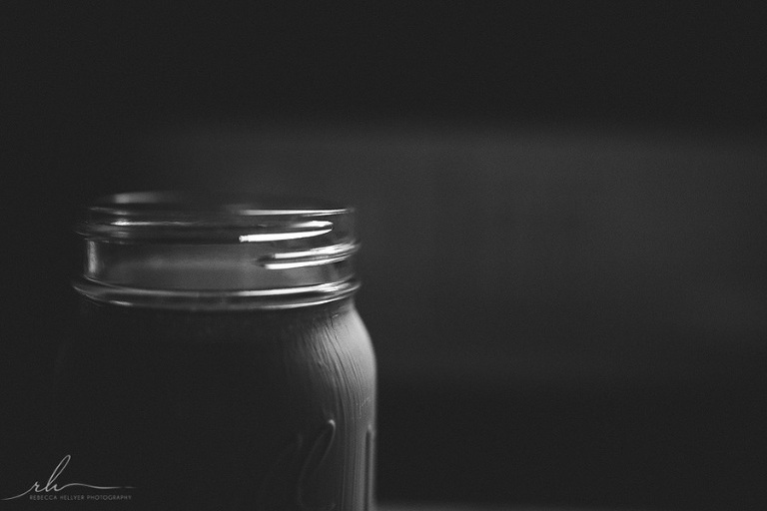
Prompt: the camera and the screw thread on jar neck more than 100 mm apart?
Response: Yes

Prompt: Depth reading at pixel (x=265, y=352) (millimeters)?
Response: 234 mm

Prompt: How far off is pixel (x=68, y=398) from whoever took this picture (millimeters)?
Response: 241 mm

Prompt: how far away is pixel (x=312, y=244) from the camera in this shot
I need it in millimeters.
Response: 252 mm

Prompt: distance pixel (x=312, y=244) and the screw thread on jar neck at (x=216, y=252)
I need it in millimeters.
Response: 24 mm

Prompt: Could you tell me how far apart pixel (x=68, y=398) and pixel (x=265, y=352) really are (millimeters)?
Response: 50 mm

